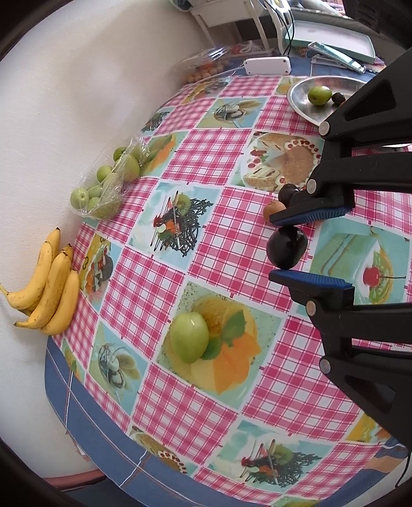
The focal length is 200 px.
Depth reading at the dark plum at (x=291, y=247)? About 111 mm.
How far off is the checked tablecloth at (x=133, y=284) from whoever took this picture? Close to 246 mm.
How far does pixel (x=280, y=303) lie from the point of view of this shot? Roughly 179 mm from the viewpoint.
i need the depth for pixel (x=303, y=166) I'd say 217 mm.
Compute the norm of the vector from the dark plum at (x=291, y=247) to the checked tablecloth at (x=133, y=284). Just about 219 mm.
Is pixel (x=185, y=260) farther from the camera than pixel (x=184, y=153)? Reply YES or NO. NO
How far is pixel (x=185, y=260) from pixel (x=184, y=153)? Somewhere around 192 mm.
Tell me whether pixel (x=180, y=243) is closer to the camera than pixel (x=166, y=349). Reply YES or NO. NO
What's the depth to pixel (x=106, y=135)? I'd estimate 338 mm.
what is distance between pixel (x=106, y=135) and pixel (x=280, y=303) 485 mm
